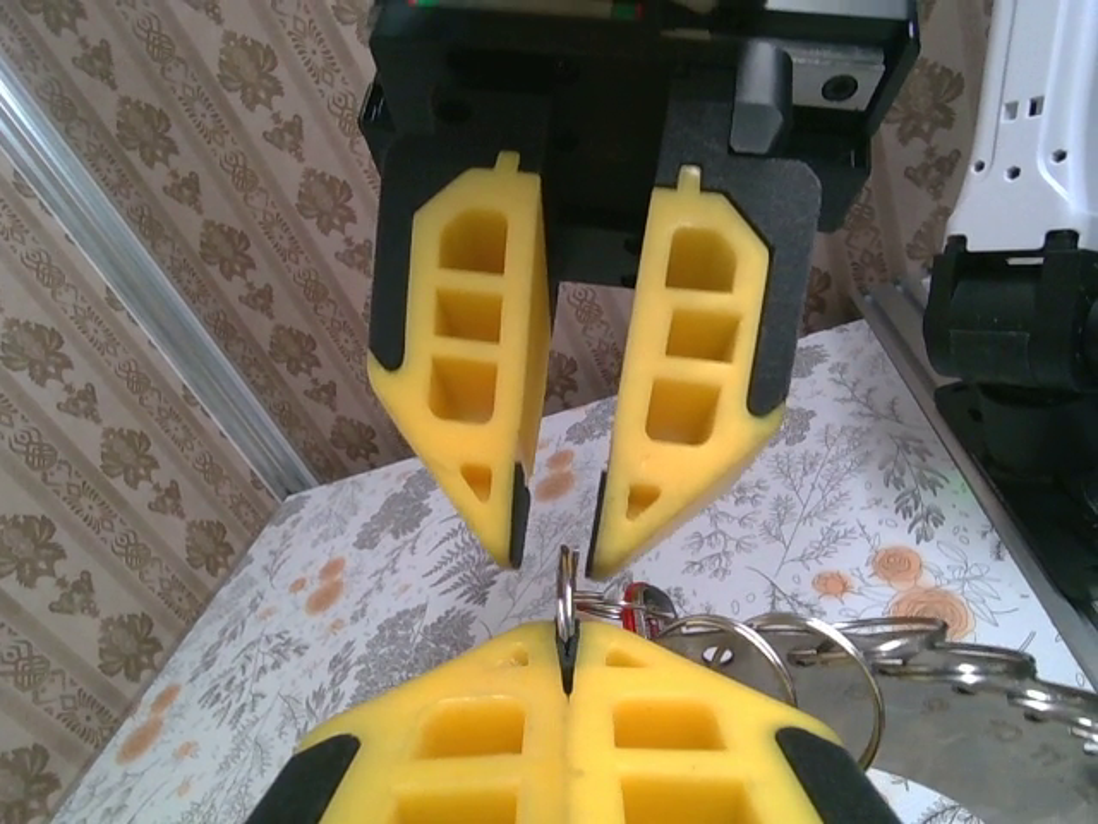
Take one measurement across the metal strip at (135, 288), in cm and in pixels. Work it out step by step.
True span ≈ 5.5 cm
Edges: (121, 299), (161, 269)
Apparent span = √((161 - 121)² + (299 - 269)²) = 50 px
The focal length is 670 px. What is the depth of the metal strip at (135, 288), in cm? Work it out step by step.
Depth = focal length · true span / apparent span = 670 · 5.5 / 50 = 73.7 cm
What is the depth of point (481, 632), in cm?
49.3
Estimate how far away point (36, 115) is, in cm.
68.4
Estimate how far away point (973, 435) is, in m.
0.431
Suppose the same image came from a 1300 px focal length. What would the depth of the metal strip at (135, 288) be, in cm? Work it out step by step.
Depth = focal length · true span / apparent span = 1300 · 5.5 / 50 = 143.0 cm
